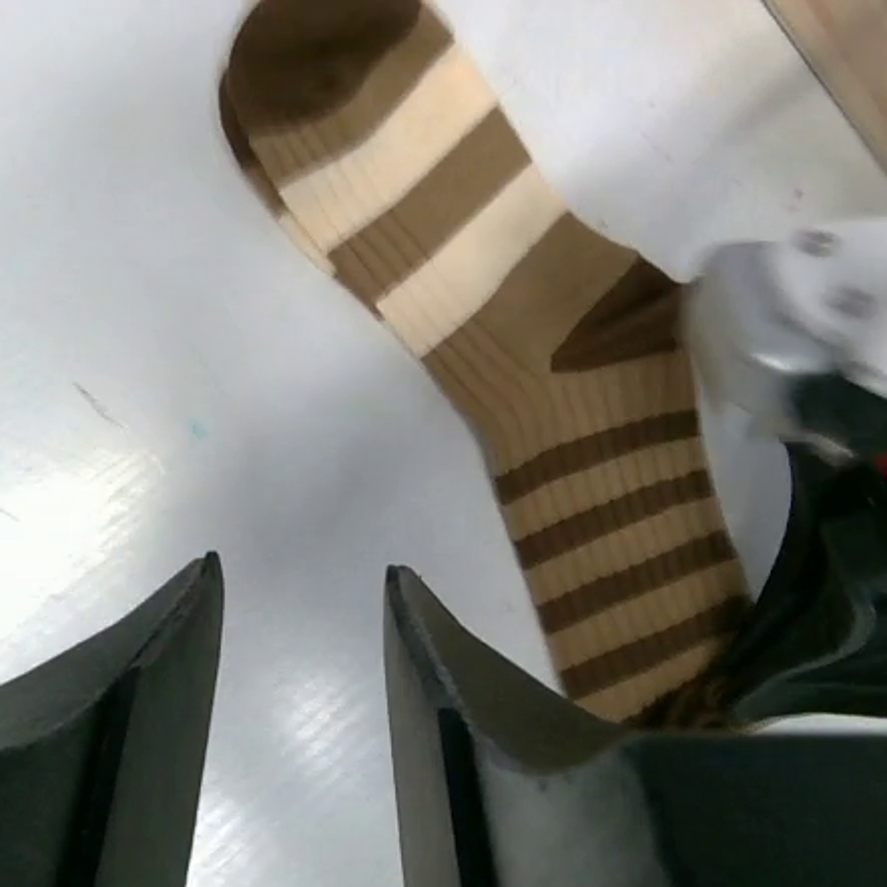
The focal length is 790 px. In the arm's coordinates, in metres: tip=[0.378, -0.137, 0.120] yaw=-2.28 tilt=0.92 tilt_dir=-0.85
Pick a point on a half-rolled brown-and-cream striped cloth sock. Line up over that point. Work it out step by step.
Half-rolled brown-and-cream striped cloth sock: at (366, 125)
Spot straight below the gripper: (257, 550)
Error right in the image ≈ 0.031 m
Error up in the image ≈ 0.135 m
Image right, in the arm's axes = (cos(yaw), sin(yaw)) = (cos(-2.28), sin(-2.28)) = (-0.651, -0.759)
Image up, in the arm's axes = (-sin(yaw), cos(yaw)) = (0.759, -0.651)
Move = error right × image right + error up × image up = 0.031 × (-0.651, -0.759) + 0.135 × (0.759, -0.651) = (0.082, -0.111) m
New position = tip + move = (0.378, -0.137) + (0.082, -0.111) = (0.460, -0.248) m
Distance to move = √(0.082² + (-0.111)²) = 0.138 m
Already lined up (within 0.02 m)? 0.138 ≥ 0.02, so no
